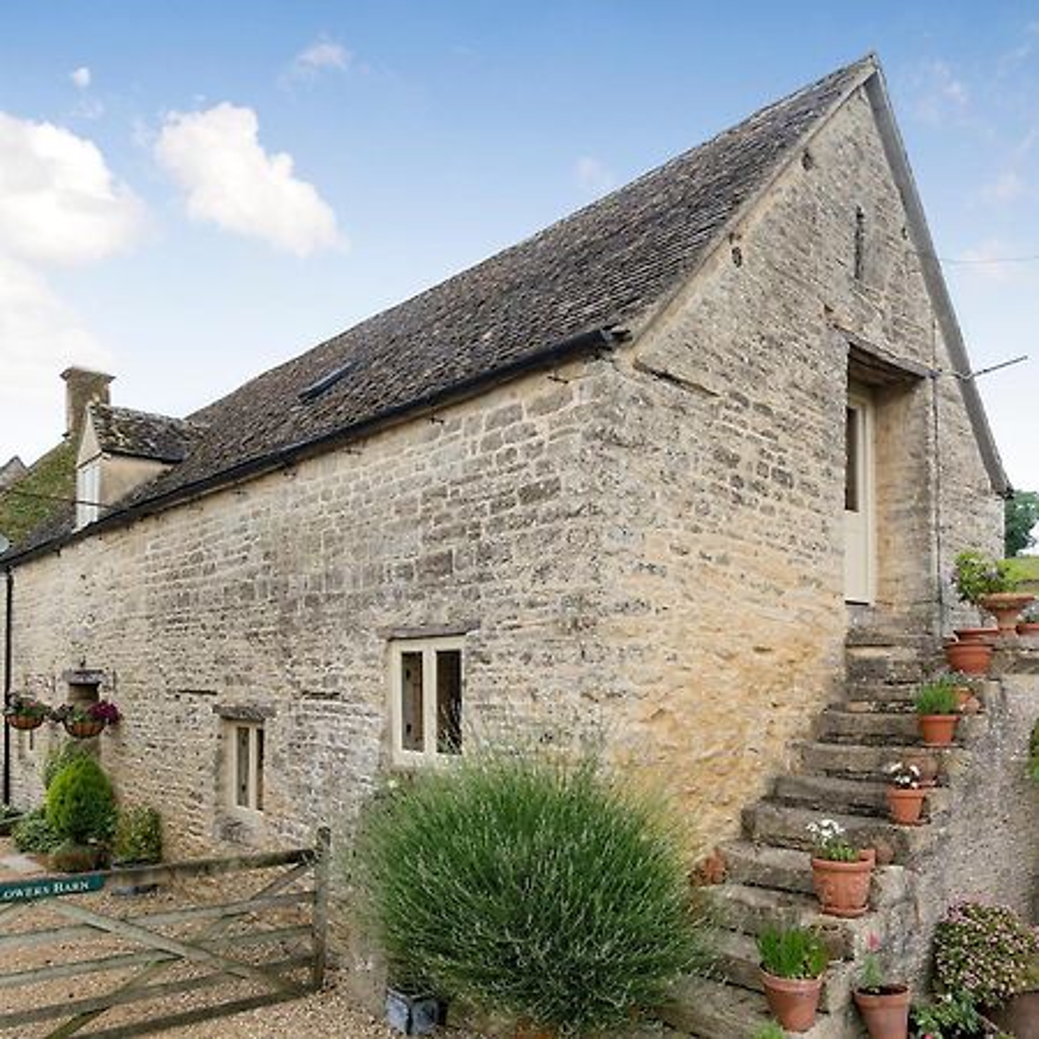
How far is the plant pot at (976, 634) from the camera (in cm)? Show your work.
Edges: (954, 633), (998, 636)
Actual span ≈ 37.3 cm
Span in pixels = √((998 − 954)² + (636 − 633)²) = 44 px
Focal length ≈ 940 px
Depth = focal length × actual span ÷ span in pixels = 940 × 37.3 ÷ 44 = 796.9 cm
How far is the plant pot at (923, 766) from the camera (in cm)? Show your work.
Edges: (923, 747), (923, 786)
Actual span ≈ 28.6 cm
Span in pixels = 786 − 747 = 39 px
Depth = focal length × actual span ÷ span in pixels = 940 × 28.6 ÷ 39 = 689.3 cm
